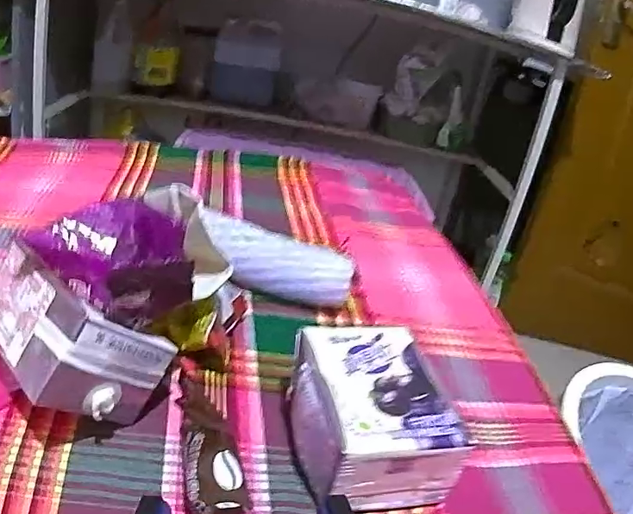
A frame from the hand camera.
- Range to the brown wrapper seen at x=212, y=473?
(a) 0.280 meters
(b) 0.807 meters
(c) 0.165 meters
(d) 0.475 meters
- c
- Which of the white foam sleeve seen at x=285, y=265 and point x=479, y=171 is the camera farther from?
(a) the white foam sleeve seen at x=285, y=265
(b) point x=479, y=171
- b
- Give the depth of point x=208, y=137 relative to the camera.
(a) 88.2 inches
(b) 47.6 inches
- b
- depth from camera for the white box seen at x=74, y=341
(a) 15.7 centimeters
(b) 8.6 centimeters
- a
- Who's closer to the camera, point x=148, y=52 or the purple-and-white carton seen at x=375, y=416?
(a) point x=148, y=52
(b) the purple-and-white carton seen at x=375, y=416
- b
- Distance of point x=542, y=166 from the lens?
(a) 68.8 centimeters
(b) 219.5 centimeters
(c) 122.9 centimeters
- c
